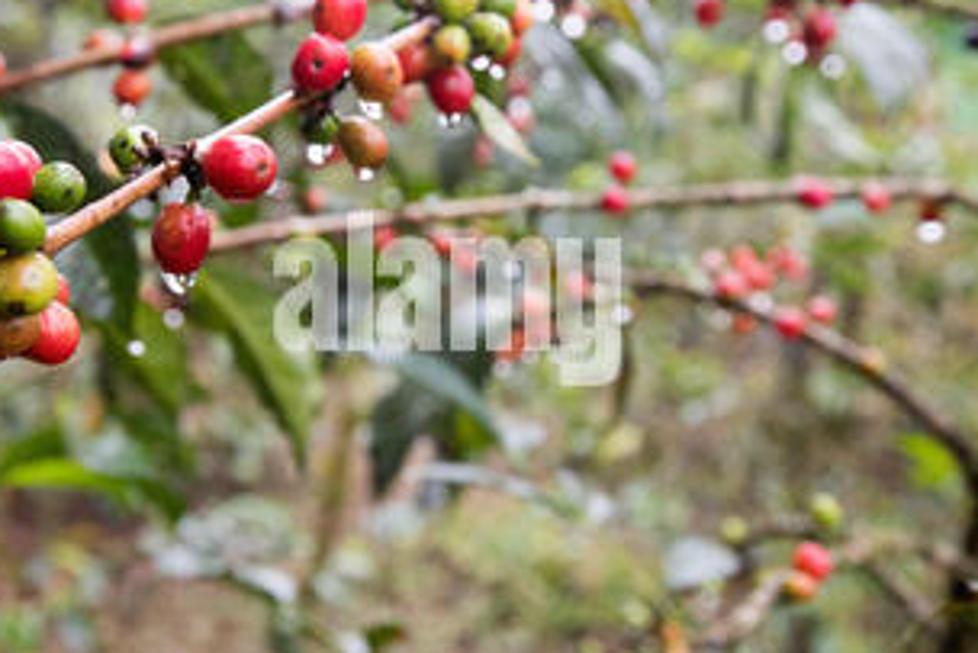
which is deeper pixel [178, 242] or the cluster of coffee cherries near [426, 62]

the cluster of coffee cherries near [426, 62]

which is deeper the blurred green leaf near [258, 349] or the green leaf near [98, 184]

the blurred green leaf

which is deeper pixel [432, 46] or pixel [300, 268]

pixel [300, 268]

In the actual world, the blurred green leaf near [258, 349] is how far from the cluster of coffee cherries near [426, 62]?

11.0 cm

